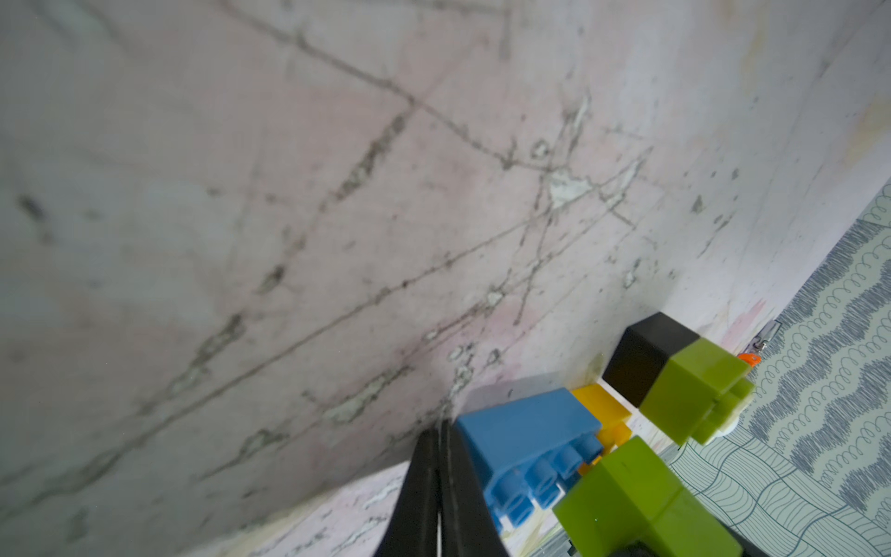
Operator: If you sort the blue brick at (530, 437) and the green brick at (700, 385) by negative x ascending, which is at index 0, the green brick at (700, 385) or the blue brick at (530, 437)?
Robot: The green brick.
Operator: If the green brick at (700, 385) swapped spots with whatever lies at the centre of the frame, would the centre item head right or left?
Robot: Right.
